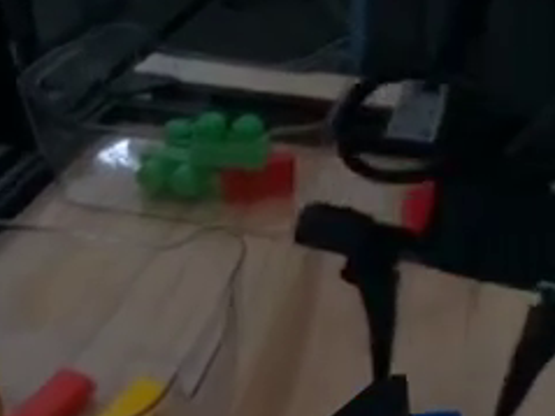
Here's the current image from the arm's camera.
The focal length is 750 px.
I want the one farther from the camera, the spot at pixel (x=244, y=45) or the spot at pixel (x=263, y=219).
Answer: spot at pixel (x=244, y=45)
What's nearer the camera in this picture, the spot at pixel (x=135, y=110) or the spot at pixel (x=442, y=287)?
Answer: spot at pixel (x=442, y=287)
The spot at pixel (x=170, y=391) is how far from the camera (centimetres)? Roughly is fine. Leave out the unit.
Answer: 50
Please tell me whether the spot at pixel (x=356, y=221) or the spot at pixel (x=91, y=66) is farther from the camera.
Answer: spot at pixel (x=91, y=66)
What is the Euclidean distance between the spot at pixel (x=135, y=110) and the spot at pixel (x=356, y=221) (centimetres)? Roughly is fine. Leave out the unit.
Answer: 50
